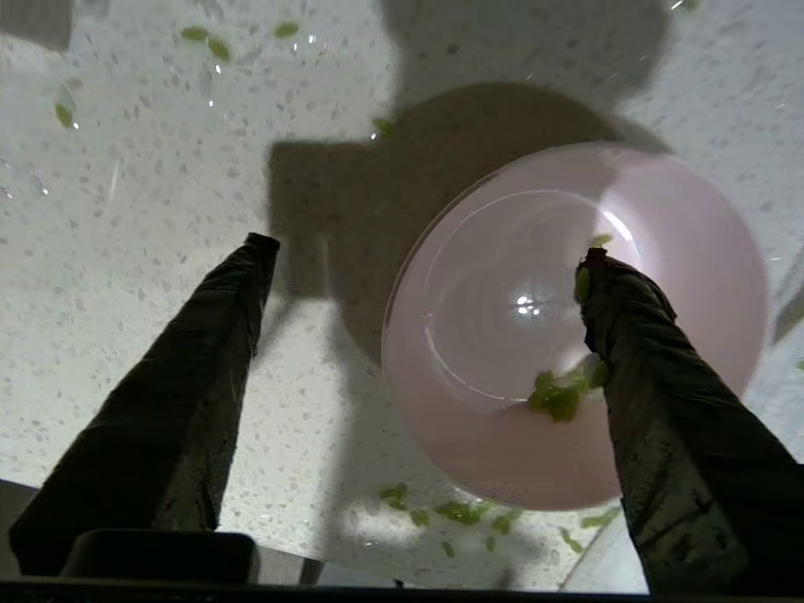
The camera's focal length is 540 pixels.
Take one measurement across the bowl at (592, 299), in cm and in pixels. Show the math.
Physical span: about 12.5 cm
Edge pixels: (417, 444), (721, 195)
Span in pixels = sqrt((721 - 417)^2 + (444 - 195)^2) = 393 px
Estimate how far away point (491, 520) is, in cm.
24.7
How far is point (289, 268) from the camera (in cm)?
20.7
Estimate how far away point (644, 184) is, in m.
0.177
